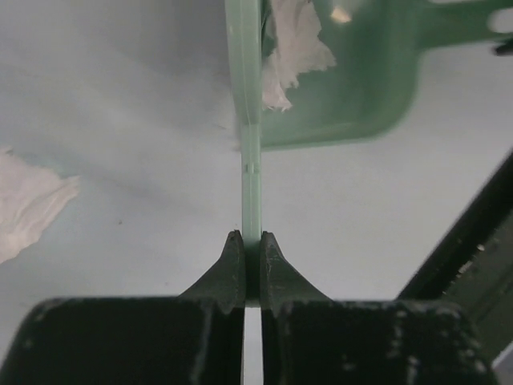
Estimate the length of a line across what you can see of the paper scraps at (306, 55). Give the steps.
Physical size ≈ 4.9 cm
Edge pixels: (268, 55), (333, 55)
Size in pixels = 333 - 268 = 65 px
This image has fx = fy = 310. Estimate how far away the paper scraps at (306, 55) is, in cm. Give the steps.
Depth = focal length · physical size / size in pixels = 310 · 4.9 / 65 = 23.4 cm
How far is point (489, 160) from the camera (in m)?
0.279
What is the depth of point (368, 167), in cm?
27.0
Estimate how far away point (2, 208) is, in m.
0.250
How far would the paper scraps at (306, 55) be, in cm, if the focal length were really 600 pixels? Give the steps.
Depth = focal length · physical size / size in pixels = 600 · 4.9 / 65 = 45.2 cm
